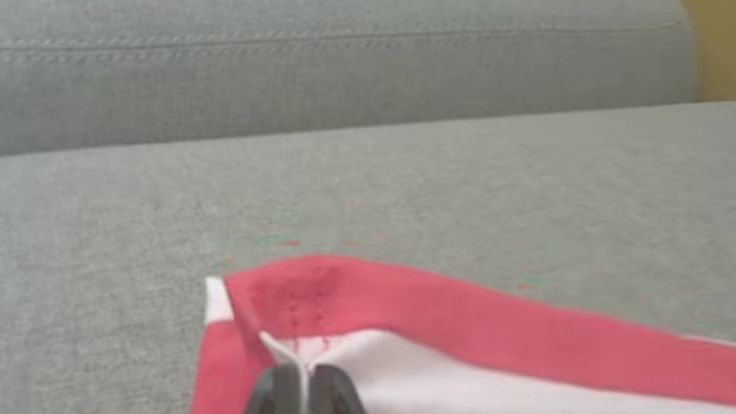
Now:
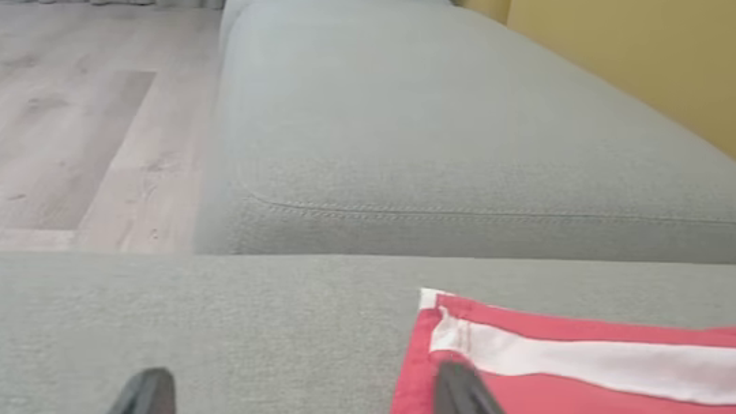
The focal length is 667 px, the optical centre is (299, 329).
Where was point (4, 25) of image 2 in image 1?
out of view
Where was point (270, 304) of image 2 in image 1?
out of view
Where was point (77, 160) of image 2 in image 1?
out of view
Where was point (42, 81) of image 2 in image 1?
out of view
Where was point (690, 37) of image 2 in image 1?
out of view
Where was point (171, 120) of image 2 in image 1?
out of view
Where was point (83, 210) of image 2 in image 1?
out of view
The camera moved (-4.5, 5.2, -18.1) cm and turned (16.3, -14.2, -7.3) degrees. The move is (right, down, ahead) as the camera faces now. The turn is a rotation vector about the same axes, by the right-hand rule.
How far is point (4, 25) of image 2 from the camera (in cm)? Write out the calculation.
In image 1: out of view, so can't triangulate
Estimated depth ≈ 274.6 cm
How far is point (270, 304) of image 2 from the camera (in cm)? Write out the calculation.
In image 1: out of view, so can't triangulate
Estimated depth ≈ 33.8 cm
